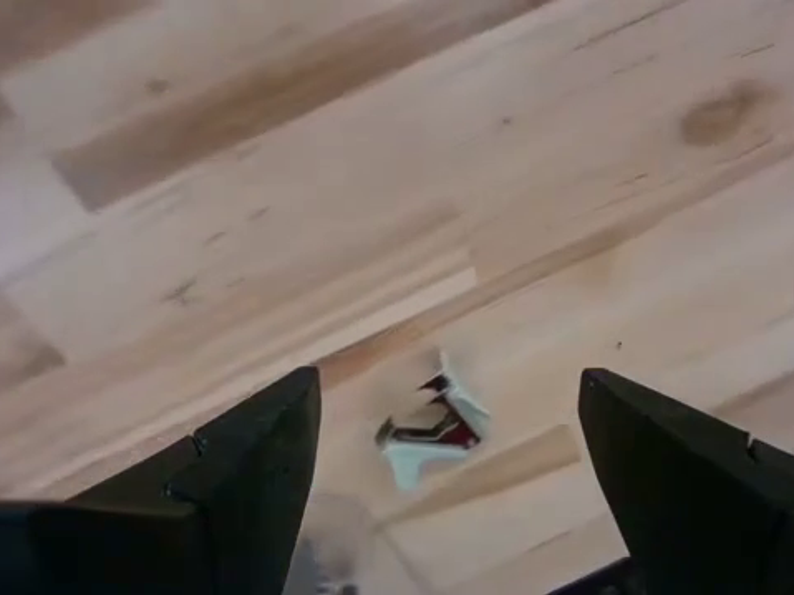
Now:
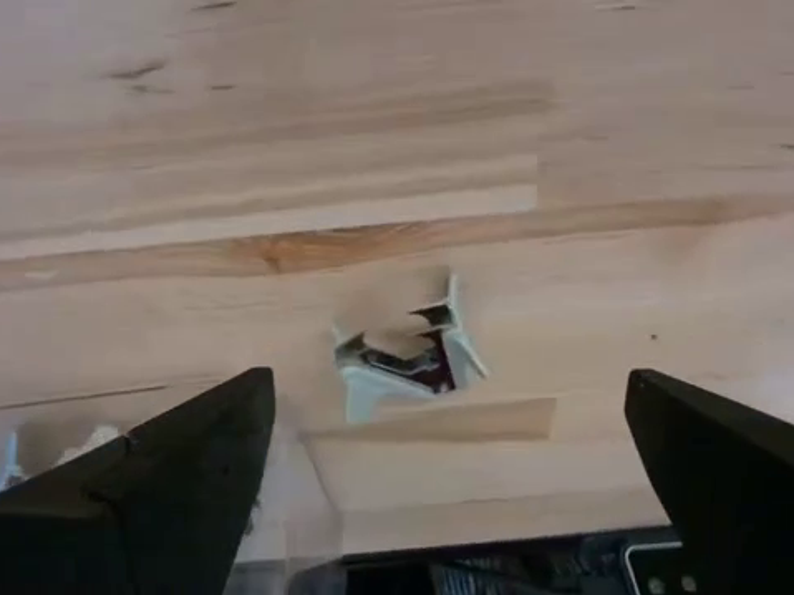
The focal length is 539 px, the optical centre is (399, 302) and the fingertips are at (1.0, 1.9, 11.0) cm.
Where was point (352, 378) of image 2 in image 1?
[392, 455]
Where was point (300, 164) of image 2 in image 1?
[301, 314]
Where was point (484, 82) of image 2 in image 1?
[408, 214]
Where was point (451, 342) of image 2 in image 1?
[456, 400]
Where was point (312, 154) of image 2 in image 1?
[306, 304]
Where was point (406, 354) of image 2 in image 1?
[430, 423]
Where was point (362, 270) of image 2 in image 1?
[373, 371]
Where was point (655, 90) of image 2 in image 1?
[524, 177]
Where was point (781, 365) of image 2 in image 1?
[731, 332]
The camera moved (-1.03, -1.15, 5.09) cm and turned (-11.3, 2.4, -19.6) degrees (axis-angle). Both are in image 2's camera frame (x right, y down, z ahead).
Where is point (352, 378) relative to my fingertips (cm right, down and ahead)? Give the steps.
In image 1: (392, 455)
Lens distortion: small
Without the rotation = (392, 455) rotated by (11.3, -2.4, 19.6) degrees = (339, 333)
Disparity in y = 333 − 378 = -45 px
Pixels from centre = 333 − 302 = 31 px
Depth = (focal length × move down − pixels from centre × move ahead) / disparity = (539 × (-1.15) − 31 × 5.09) / (-45) = (-619.85 − 157.79) / (-45) = -777.64 / (-45) = 17.3 cm
Right of the camera = (x − centre x) × depth / focal length = (352 − 399) × 17.3 / 539 = -1.5 cm
Down from the camera = (y − centre y) × depth / focal length = (378 − 302) × 17.3 / 539 = 2.4 cm
Offset = (right, down, depth) − fingertips = (-1.5, 2.4, 17.3) − (1.0, 1.9, 11.0) = (-2.5, 0.5, 6.3) cm
Between the fingers? no
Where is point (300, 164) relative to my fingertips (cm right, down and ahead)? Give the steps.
In image 1: (301, 314)
Lens distortion: small
Without the rotation = (301, 314) rotated by (11.3, -2.4, 19.6) degrees = (296, 170)
Disparity in y = 170 − 164 = 6 px, too small to triangulate
Estimated depth ≈ 14.8 cm
Right of the camera = (x − centre x) × depth / focal length = (300 − 399) × 14.8 / 539 = -2.7 cm
Down from the camera = (y − centre y) × depth / focal length = (164 − 302) × 14.8 / 539 = -3.8 cm
Offset = (right, down, depth) − fingertips = (-2.7, -3.8, 14.8) − (1.0, 1.9, 11.0) = (-3.7, -5.7, 3.8) cm
Between the fingers? no
